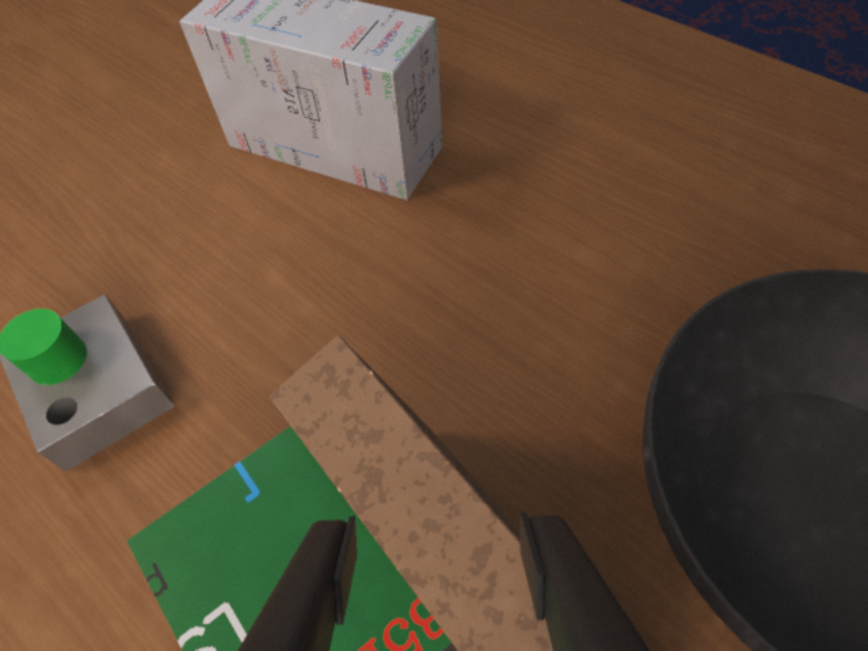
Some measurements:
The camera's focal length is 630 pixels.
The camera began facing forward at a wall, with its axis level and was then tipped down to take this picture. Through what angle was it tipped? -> around 56°
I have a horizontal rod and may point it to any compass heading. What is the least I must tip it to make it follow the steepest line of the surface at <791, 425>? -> around 0°
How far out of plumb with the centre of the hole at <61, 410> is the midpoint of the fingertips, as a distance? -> around 8 inches
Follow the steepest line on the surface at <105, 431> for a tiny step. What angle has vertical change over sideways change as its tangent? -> around 90°
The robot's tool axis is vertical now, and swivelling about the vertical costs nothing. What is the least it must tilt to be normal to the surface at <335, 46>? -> around 0°
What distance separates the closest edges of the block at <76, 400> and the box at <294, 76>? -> around 5 inches
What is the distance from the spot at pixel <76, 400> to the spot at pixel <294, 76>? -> around 8 inches
